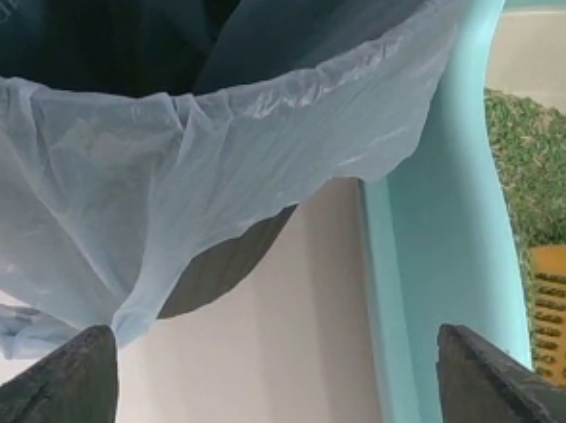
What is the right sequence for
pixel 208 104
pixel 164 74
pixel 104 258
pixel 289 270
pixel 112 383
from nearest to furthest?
pixel 112 383 → pixel 208 104 → pixel 104 258 → pixel 164 74 → pixel 289 270

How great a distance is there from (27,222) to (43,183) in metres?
0.035

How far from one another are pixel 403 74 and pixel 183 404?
26.8 centimetres

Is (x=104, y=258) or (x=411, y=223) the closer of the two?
(x=104, y=258)

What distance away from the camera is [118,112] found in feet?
0.589

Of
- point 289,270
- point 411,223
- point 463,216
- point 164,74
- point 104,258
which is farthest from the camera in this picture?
point 289,270

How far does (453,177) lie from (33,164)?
0.204 m

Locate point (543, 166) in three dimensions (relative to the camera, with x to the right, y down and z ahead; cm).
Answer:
(17.7, -3.0, 50.9)

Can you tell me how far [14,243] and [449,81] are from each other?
20.5 centimetres

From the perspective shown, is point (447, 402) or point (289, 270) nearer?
point (447, 402)

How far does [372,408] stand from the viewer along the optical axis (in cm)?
43.6

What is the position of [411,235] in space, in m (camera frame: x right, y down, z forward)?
(0.065, 0.013, 0.378)

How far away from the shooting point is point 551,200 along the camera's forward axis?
1.637 feet

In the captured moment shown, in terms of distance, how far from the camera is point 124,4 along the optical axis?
39.1 cm

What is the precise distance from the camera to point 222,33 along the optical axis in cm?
37.8

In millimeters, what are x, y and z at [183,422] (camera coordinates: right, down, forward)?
(-56, 119, 416)

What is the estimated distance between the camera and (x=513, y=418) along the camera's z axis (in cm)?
9.8

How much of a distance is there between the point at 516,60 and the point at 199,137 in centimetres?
36.7

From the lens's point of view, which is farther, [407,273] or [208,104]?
[407,273]

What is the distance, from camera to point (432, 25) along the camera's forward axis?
0.213m

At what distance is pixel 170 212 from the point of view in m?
0.205

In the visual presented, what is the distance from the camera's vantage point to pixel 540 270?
0.459 m

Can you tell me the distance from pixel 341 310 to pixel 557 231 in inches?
6.08
